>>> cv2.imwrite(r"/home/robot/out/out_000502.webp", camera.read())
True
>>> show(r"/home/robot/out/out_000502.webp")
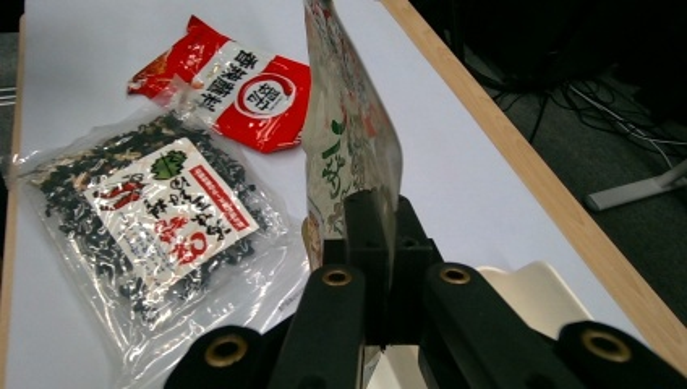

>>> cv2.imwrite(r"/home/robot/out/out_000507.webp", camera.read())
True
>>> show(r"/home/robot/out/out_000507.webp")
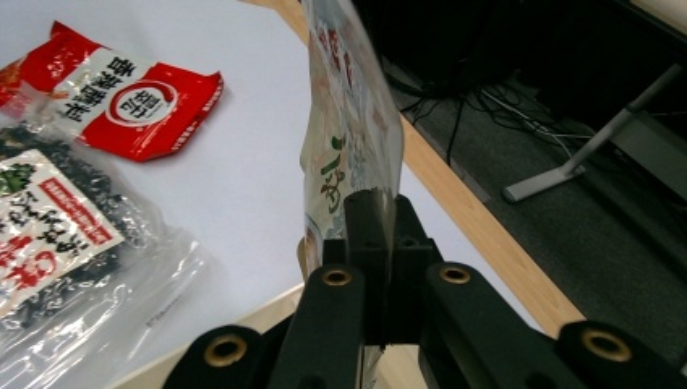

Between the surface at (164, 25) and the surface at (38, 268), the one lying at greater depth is the surface at (164, 25).
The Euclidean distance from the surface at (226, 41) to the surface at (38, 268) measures 384 millimetres.
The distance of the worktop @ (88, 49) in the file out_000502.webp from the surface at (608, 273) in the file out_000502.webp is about 665 millimetres.
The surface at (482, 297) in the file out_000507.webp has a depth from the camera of 64 millimetres.
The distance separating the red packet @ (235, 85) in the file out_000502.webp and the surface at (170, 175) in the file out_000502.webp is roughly 159 millimetres.
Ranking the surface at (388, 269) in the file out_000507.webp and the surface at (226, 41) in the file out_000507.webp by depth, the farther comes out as the surface at (226, 41) in the file out_000507.webp.
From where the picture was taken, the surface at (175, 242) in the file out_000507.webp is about 316 millimetres away.
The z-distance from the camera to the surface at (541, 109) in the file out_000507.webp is 1923 millimetres.
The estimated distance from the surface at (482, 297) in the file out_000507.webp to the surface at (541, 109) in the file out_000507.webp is 2198 millimetres.
